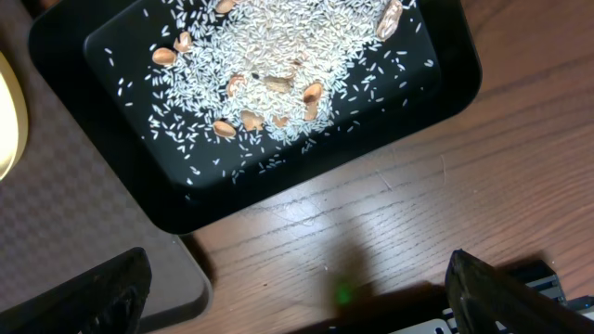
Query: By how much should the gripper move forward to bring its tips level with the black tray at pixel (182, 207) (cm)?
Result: 16.8
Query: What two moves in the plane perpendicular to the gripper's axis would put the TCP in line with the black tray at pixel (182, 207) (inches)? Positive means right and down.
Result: (-4.2, 3.2)
